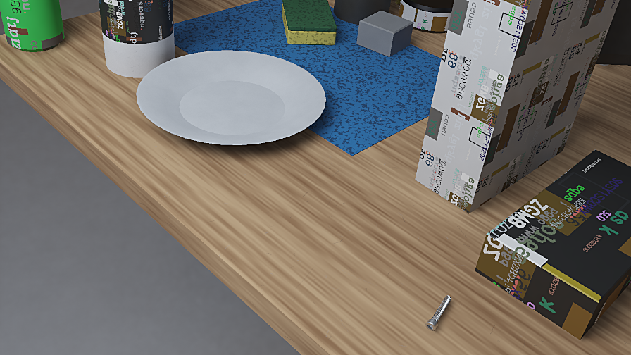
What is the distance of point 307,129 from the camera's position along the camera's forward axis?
2.150 ft

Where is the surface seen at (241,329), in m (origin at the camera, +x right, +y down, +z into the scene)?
(-0.146, 0.302, 1.297)

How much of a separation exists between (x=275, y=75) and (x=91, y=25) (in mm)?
258

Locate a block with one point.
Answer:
(384, 33)

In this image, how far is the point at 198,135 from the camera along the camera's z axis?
1.984ft

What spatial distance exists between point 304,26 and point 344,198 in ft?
0.992

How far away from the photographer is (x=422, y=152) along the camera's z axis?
58.2cm

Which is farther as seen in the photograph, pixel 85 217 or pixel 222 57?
pixel 85 217

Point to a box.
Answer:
(567, 245)

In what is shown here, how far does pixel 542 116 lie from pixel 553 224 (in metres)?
0.117

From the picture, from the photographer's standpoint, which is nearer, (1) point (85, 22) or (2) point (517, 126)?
(2) point (517, 126)

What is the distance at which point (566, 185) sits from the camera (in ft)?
1.791

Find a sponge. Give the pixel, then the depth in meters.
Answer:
[308,22], 0.803 meters

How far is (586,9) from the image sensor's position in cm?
52.7

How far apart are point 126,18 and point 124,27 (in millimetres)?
11

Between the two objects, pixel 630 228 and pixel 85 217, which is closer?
pixel 630 228

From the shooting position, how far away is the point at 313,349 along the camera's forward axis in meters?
0.453

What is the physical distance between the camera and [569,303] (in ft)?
1.503

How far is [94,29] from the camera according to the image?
797mm

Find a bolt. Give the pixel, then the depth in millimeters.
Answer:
(438, 314), 465 millimeters

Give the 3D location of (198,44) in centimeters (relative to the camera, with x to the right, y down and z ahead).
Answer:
(-14.1, -16.0, 78.6)
